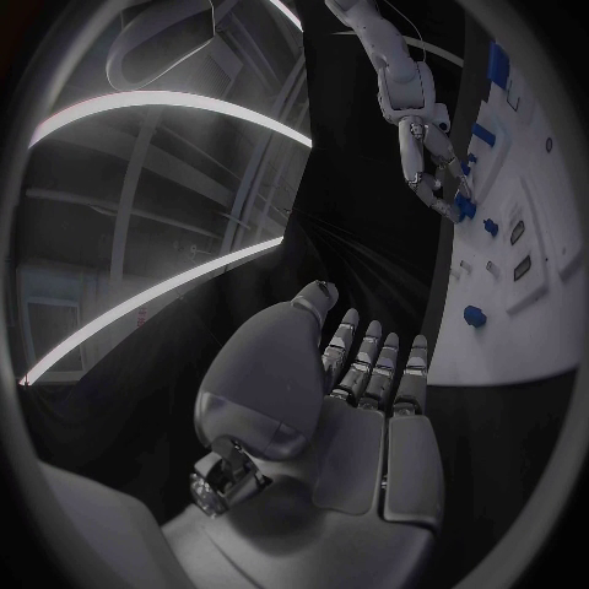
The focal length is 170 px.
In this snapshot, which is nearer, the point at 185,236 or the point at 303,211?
the point at 303,211

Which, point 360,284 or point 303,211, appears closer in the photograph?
point 360,284

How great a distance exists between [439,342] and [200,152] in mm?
2517

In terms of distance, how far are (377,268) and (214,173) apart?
7.360 ft

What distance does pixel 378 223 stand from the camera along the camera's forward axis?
1076 mm

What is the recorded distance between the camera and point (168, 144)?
1.247 m

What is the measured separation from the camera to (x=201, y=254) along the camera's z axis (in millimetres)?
2292

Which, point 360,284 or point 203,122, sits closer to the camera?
point 360,284

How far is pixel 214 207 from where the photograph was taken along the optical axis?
2159 mm

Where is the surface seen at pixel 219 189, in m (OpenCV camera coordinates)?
(-1.123, -1.222, 2.087)

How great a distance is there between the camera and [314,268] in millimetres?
1146

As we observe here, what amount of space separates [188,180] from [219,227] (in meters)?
0.787

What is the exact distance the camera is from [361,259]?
1.082m

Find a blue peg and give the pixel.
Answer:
[476,317]

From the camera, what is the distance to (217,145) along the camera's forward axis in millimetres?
1780

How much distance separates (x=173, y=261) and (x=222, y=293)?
1.784 m

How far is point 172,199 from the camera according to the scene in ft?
5.160

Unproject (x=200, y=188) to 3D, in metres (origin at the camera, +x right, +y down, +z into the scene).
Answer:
(-1.269, -1.131, 1.829)
